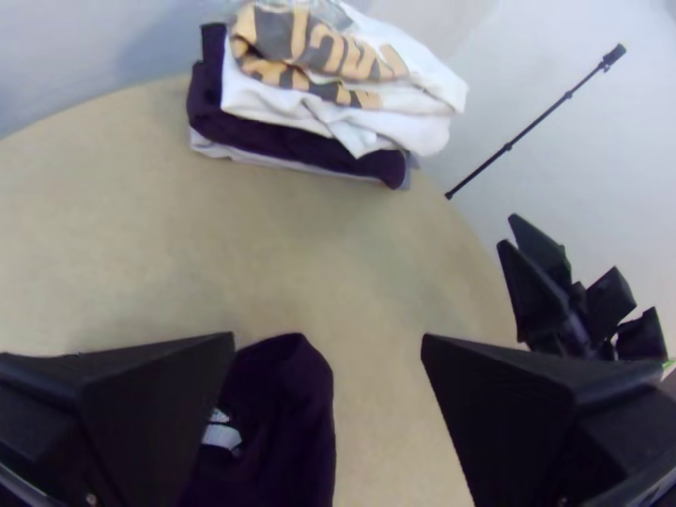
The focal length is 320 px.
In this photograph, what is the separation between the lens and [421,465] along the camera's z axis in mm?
287

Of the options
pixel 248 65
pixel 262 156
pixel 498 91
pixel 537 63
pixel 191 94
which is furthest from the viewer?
pixel 498 91

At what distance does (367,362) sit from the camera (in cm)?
31.8

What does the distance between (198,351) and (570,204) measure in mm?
1591

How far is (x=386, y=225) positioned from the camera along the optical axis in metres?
0.434

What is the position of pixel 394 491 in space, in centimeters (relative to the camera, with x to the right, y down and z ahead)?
(6.0, 23.9, 25.8)

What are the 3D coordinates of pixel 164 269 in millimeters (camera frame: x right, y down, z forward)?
(-153, 14, 258)

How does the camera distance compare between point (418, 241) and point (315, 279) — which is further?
point (418, 241)

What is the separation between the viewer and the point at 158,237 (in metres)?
0.268

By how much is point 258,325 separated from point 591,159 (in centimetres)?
149.8

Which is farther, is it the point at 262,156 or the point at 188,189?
the point at 262,156

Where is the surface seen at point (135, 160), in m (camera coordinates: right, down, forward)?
(-0.216, -0.102, 0.289)

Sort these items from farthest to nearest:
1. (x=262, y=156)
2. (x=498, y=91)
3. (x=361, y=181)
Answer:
1. (x=498, y=91)
2. (x=361, y=181)
3. (x=262, y=156)

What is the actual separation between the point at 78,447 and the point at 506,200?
1.664 metres

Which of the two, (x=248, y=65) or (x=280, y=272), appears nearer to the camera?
(x=248, y=65)

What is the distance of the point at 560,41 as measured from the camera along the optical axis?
95.4 centimetres

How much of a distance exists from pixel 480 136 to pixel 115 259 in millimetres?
1587

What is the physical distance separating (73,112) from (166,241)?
230 millimetres

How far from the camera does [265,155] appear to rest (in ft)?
1.165

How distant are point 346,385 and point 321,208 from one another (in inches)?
8.10

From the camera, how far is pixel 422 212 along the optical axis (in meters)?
0.497

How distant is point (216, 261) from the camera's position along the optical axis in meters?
0.288

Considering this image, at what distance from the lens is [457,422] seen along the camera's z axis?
81 millimetres
